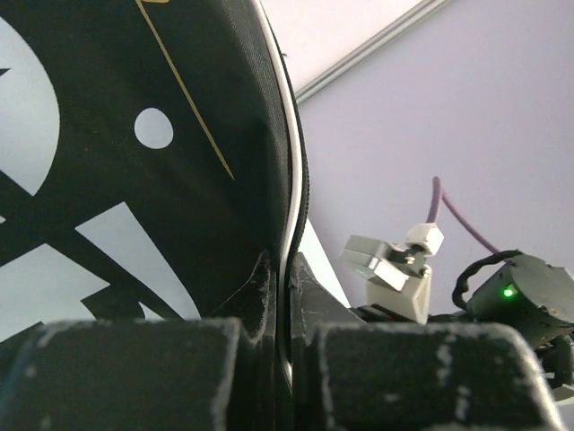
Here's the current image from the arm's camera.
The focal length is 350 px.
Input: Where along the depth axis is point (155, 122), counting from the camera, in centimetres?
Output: 16.0
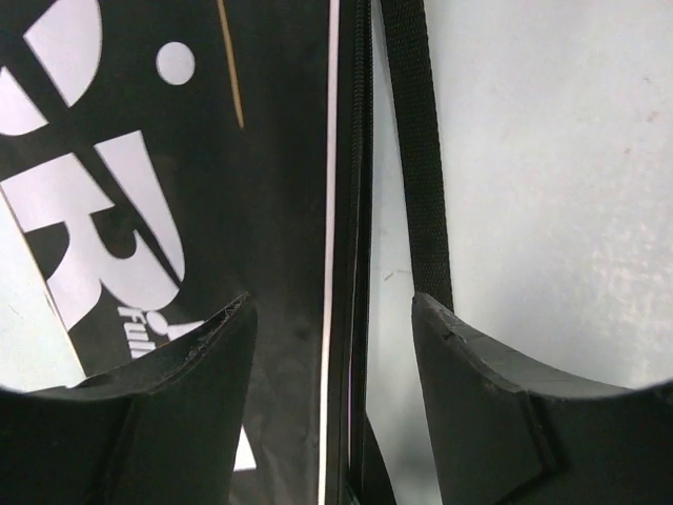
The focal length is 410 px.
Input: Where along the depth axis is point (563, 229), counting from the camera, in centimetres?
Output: 16.9
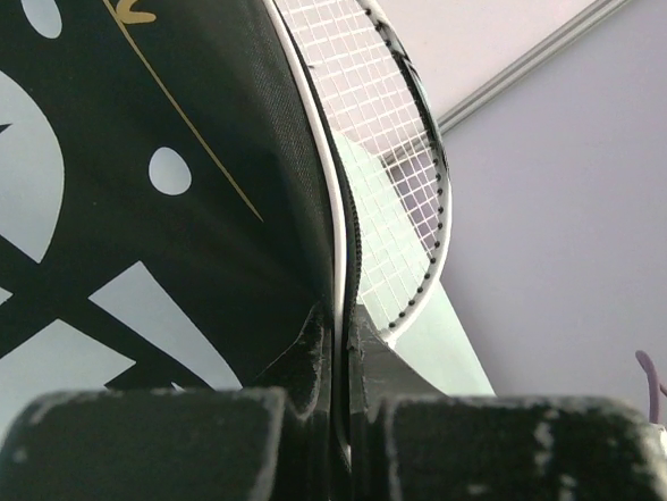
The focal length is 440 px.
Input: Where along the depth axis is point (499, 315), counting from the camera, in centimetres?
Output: 85.1
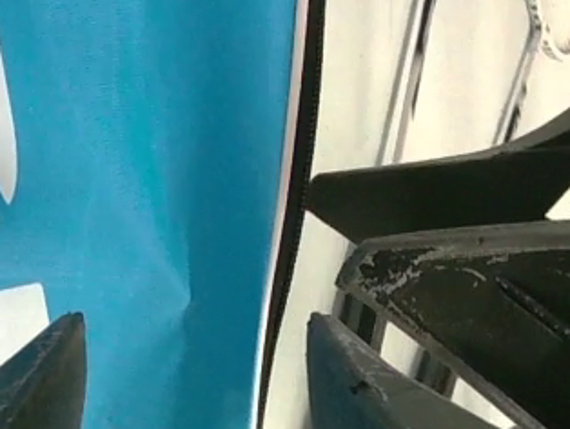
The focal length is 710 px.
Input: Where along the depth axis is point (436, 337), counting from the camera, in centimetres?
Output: 17.9
